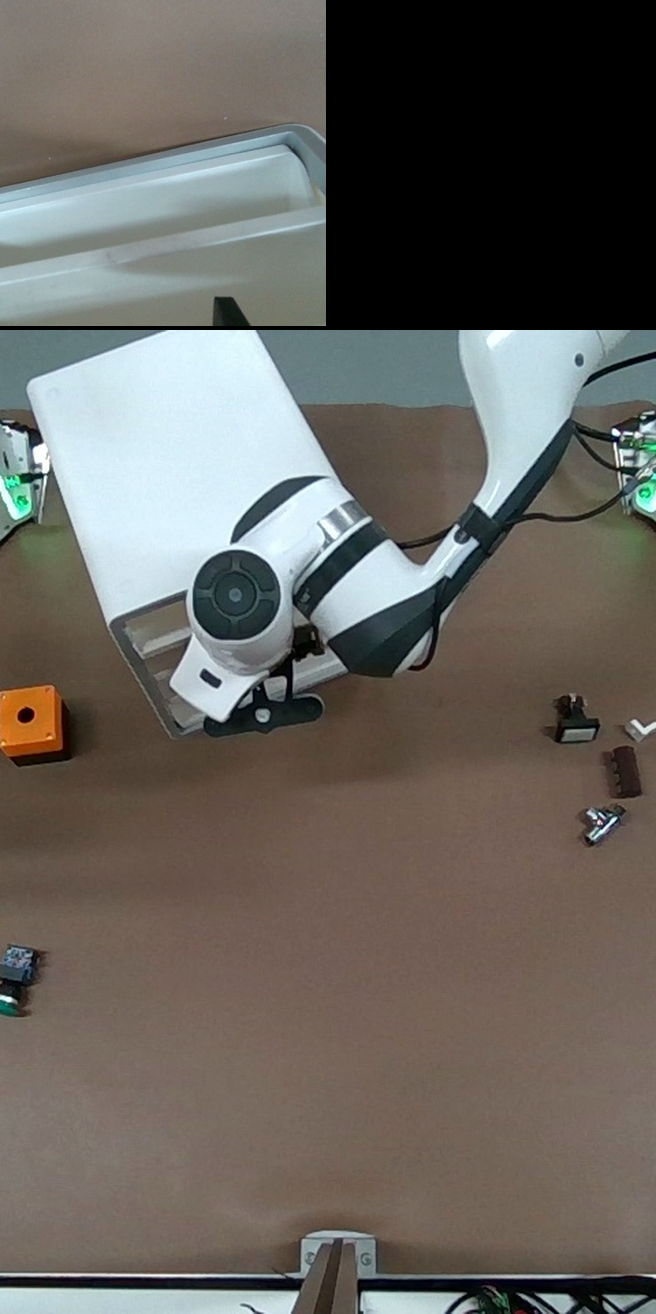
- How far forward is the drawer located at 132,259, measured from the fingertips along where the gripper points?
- ~0.033 meters
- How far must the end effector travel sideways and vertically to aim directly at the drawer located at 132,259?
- 0.014 meters right / 0.016 meters up
